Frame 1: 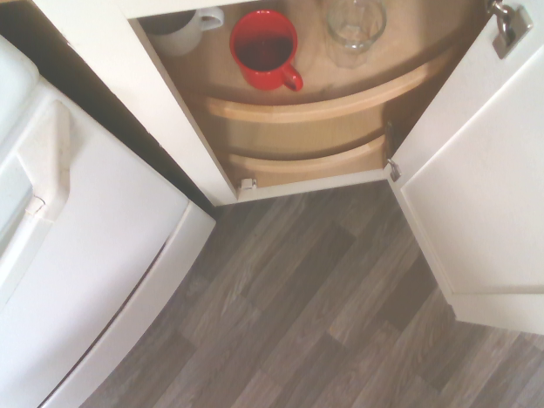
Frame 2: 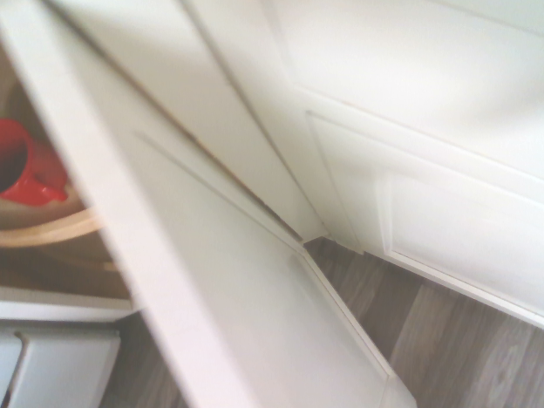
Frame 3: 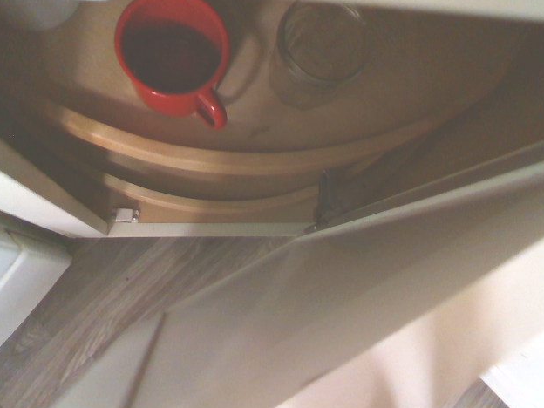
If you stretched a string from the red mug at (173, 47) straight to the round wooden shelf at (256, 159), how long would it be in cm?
13.4 centimeters
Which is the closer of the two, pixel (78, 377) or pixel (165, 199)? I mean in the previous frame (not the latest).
Pixel (165, 199)
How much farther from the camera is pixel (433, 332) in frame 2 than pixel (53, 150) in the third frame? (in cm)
19.7 centimeters
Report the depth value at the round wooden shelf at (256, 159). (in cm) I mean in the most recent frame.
47.1 centimeters
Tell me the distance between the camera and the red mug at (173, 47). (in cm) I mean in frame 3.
49.5 centimeters
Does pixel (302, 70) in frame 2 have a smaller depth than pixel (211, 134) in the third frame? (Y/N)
Y
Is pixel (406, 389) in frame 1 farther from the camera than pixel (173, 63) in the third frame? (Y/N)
Y
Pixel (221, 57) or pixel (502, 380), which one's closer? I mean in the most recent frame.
Pixel (221, 57)
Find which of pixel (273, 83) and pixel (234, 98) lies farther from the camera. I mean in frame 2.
Pixel (234, 98)
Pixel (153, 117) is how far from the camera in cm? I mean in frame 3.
48.5 centimeters
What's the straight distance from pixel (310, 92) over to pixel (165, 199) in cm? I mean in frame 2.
10.9 centimeters
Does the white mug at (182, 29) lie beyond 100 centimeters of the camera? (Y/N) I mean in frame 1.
N
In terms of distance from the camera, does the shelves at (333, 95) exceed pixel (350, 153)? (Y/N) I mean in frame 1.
N
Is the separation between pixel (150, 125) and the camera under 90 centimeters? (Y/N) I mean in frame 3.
Y
